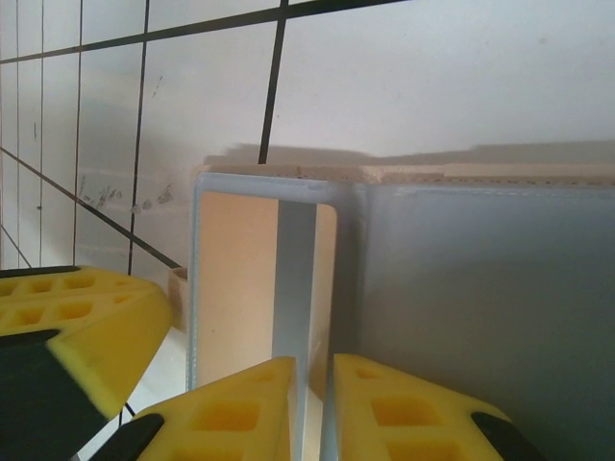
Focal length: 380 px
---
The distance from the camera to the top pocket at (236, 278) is 11.4cm.
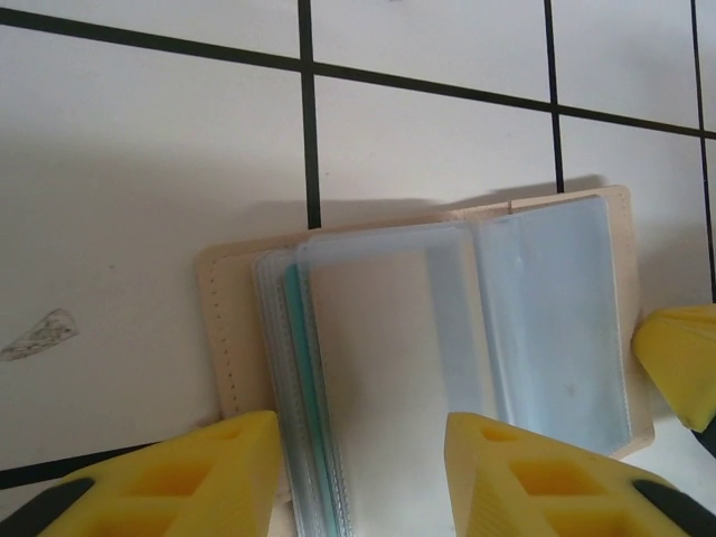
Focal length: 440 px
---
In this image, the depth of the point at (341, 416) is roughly 11.0cm.
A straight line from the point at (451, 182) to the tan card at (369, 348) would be 6.5cm long.
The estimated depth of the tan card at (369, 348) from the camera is 11.3cm.
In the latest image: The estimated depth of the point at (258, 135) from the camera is 11.9cm.
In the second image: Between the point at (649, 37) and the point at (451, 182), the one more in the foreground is the point at (451, 182).
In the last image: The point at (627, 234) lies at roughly 18.0cm from the camera.
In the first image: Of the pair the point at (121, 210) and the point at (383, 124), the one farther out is the point at (121, 210).
